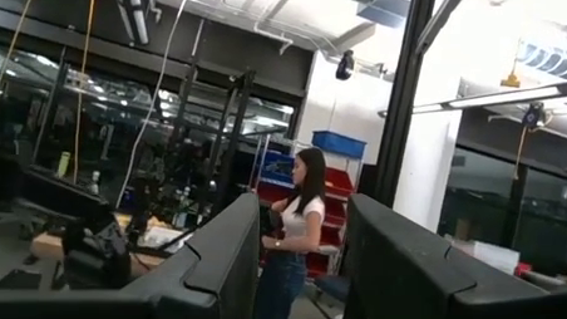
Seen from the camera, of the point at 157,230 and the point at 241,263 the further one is the point at 157,230.
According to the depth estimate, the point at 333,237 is 4.2 m from the camera.
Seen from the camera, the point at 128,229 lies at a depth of 2.1 m.
